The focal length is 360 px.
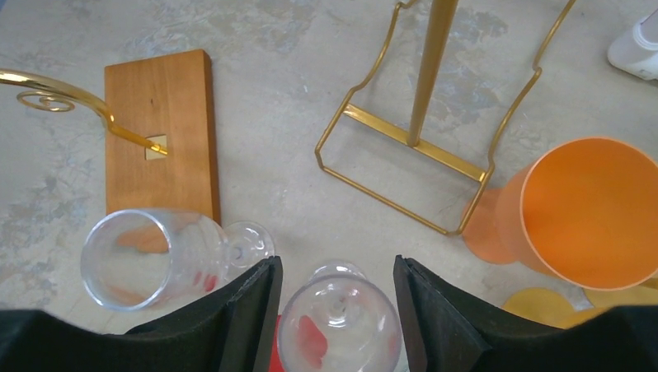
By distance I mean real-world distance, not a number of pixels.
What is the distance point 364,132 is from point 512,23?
0.651ft

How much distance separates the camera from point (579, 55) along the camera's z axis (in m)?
0.361

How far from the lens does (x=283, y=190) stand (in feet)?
1.262

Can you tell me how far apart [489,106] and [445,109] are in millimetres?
45

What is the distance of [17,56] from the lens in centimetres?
46.1

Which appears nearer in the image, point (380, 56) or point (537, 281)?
point (537, 281)

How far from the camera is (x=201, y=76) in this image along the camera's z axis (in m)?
0.398

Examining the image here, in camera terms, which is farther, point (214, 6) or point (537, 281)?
point (214, 6)

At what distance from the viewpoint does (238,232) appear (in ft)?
1.262

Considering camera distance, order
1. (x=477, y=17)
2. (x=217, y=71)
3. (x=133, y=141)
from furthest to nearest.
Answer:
1. (x=217, y=71)
2. (x=477, y=17)
3. (x=133, y=141)

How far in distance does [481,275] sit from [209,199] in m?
0.283

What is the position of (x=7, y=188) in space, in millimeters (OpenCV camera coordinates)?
(-380, 3, 433)

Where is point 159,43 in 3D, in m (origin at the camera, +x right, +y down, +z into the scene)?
(-0.202, -0.171, 0.436)

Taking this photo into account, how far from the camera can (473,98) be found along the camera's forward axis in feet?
1.216

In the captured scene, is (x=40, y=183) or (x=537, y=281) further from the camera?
(x=40, y=183)

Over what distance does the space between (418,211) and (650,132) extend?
0.242 meters

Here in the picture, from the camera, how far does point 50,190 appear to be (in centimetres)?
42.5

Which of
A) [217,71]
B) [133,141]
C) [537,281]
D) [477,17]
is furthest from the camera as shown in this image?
[217,71]

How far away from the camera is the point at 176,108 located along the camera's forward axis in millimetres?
396

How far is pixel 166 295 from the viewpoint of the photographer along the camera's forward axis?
20.6 cm

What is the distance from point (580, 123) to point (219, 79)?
1.276 ft

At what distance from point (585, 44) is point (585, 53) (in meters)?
0.011

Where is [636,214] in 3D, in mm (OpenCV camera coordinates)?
(185, 17, 205)
